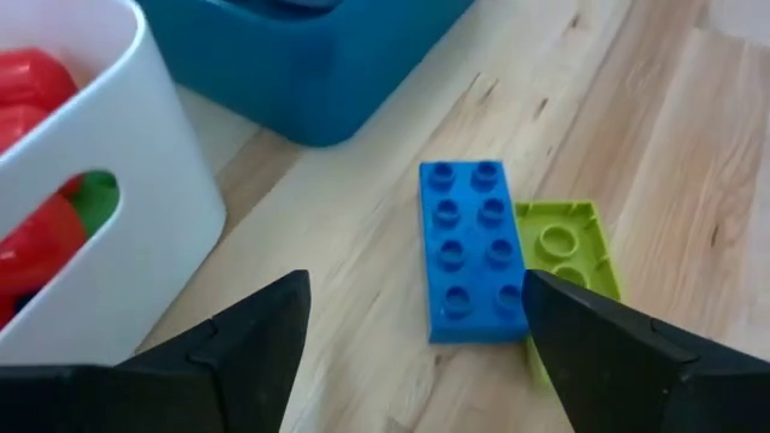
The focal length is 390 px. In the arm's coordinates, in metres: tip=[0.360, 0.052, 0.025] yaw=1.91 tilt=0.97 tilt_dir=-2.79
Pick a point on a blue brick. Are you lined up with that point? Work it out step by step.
Blue brick: pixel (474, 260)
Going straight down, the gripper lands at: (419, 328)
Error right in the image: about 0.018 m
Error up in the image: about 0.015 m
Image right, in the arm's axes = (cos(yaw), sin(yaw)) = (cos(1.91), sin(1.91)) = (-0.333, 0.943)
Image up, in the arm's axes = (-sin(yaw), cos(yaw)) = (-0.943, -0.333)
Move = error right * image right + error up * image up = 0.018 * (-0.333, 0.943) + 0.015 * (-0.943, -0.333) = (-0.020, 0.012) m
New position = tip + move = (0.360, 0.052) + (-0.020, 0.012) = (0.340, 0.064) m
Length of the move = sqrt((-0.020)^2 + 0.012^2) = 0.023 m
Lined up (within 0.02 m)? 0.023 >= 0.02, so no
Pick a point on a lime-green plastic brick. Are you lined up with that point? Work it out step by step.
Lime-green plastic brick: pixel (562, 238)
Going straight down, the gripper lands at: (419, 328)
Error right in the image: about 0.053 m
Error up in the image: about 0.028 m
Image right, in the arm's axes = (cos(yaw), sin(yaw)) = (cos(1.91), sin(1.91)) = (-0.333, 0.943)
Image up, in the arm's axes = (-sin(yaw), cos(yaw)) = (-0.943, -0.333)
Move = error right * image right + error up * image up = 0.053 * (-0.333, 0.943) + 0.028 * (-0.943, -0.333) = (-0.044, 0.041) m
New position = tip + move = (0.360, 0.052) + (-0.044, 0.041) = (0.316, 0.093) m
Length of the move = sqrt((-0.044)^2 + 0.041^2) = 0.060 m
Lined up (within 0.02 m)? 0.060 >= 0.02, so no
